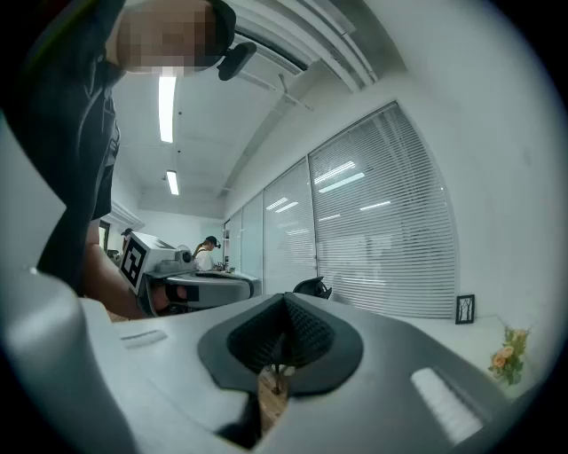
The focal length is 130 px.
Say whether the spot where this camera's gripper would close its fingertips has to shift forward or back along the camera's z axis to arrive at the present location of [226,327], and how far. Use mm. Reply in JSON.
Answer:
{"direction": "back", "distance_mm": 52}

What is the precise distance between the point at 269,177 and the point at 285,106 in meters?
1.312

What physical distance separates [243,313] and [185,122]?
3.214 m

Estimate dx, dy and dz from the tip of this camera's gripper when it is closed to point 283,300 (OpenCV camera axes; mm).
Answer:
(6, 6, -9)

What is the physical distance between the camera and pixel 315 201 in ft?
4.610

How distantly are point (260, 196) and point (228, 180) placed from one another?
6.544 ft

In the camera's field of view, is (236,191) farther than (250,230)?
Yes

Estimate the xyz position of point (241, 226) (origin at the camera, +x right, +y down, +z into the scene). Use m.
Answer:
(-1.039, 0.035, 3.150)

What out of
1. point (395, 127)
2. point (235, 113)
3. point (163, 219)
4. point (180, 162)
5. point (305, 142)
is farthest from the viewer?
point (163, 219)

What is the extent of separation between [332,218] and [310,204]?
32.9 centimetres

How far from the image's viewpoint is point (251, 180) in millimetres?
2863

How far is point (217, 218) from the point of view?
4482 millimetres

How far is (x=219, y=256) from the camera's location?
4.093 metres

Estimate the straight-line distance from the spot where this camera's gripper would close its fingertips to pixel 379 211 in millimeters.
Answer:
1074

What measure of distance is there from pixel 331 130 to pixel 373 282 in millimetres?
1533

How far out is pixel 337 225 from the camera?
3.829ft

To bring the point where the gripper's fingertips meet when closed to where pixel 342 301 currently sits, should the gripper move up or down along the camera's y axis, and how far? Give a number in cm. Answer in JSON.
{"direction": "down", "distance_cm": 61.2}

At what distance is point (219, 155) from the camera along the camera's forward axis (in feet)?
9.224

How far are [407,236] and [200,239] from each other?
5009mm

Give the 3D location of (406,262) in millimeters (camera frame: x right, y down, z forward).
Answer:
(815, 253, 695)

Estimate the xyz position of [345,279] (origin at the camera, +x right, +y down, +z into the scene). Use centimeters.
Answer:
(51.9, 46.7, 104.1)

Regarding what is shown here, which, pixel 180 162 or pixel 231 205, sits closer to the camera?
pixel 180 162

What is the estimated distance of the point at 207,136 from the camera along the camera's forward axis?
7.355 feet

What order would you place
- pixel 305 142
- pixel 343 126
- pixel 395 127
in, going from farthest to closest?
pixel 305 142 → pixel 343 126 → pixel 395 127

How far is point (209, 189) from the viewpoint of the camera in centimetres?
408.4

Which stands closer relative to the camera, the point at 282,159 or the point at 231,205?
the point at 282,159

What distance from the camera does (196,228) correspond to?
4.098m
